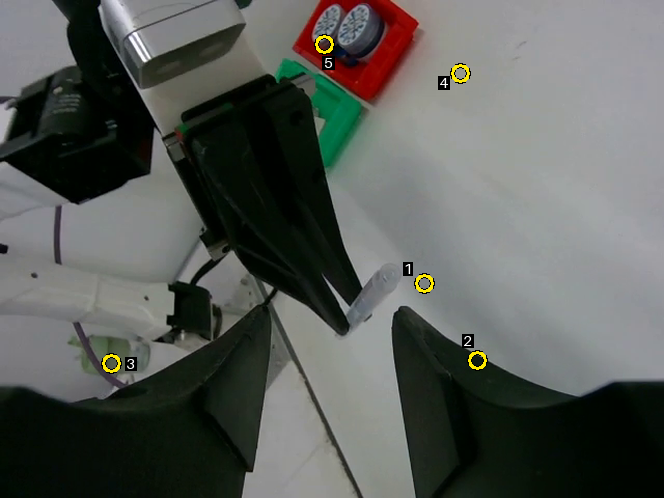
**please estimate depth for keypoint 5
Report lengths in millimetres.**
610

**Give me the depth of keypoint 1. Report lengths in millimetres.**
461

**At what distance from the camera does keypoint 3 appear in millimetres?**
823

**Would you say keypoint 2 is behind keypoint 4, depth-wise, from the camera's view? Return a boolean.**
False

